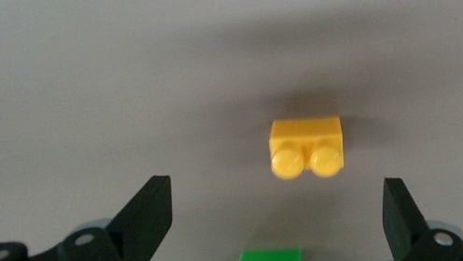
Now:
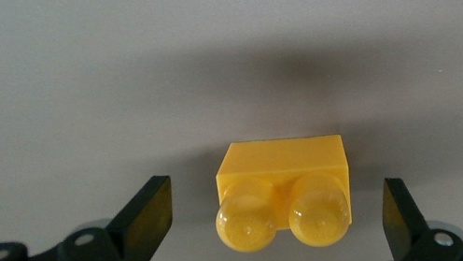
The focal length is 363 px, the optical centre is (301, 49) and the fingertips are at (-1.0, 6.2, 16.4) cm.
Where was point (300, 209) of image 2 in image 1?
[315, 157]
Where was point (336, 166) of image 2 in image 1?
[335, 136]
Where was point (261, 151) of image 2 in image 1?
[292, 125]
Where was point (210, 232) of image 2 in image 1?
[260, 172]
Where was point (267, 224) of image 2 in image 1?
[298, 164]
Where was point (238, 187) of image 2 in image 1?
[281, 144]
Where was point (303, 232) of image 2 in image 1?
[318, 169]
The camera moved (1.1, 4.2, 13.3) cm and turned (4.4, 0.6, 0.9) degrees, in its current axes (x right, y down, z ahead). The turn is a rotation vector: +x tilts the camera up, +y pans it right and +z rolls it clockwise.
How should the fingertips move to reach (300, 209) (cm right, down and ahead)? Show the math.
Same point in image 1: (315, 157)
Lens distortion: small
Without the rotation = (315, 157) rotated by (-4.4, -0.6, -0.9) degrees = (313, 188)
Parallax in y = 188 - 209 = -21 px
Pixels from centre = 188 - 49 = 139 px
Depth = (focal length × move down - pixels from centre × move ahead) / parallax = (363 × 4.2 - 139 × 13.3) / (-21) = (1524.6 - 1848.7) / (-21) = -324.1 / (-21) = 15.4 cm
Right of the camera = (x - centre x) × depth / focal length = (300 - 301) × 15.4 / 363 = 0.0 cm
Down from the camera = (y - centre y) × depth / focal length = (209 - 49) × 15.4 / 363 = 6.8 cm
Offset = (right, down, depth) - fingertips = (0.0, 6.8, 15.4) - (-1.0, 6.2, 16.4) = (1.0, 0.6, -1.0) cm
If I closed now, would that point be between the fingertips? yes
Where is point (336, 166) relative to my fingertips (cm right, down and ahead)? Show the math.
Same point in image 1: (335, 136)
Lens distortion: small
Without the rotation = (335, 136) rotated by (-4.4, -0.6, -0.9) degrees = (333, 165)
Parallax in x = 333 - 336 = -3 px, too small to triangulate
Depth ≈ 16.9 cm
Right of the camera = (x - centre x) × depth / focal length = (336 - 301) × 16.9 / 363 = 1.6 cm
Down from the camera = (y - centre y) × depth / focal length = (166 - 49) × 16.9 / 363 = 5.4 cm
Offset = (right, down, depth) - fingertips = (1.6, 5.4, 16.9) - (-1.0, 6.2, 16.4) = (2.6, -0.8, 0.5) cm
If I closed now, would that point be between the fingertips? maybe
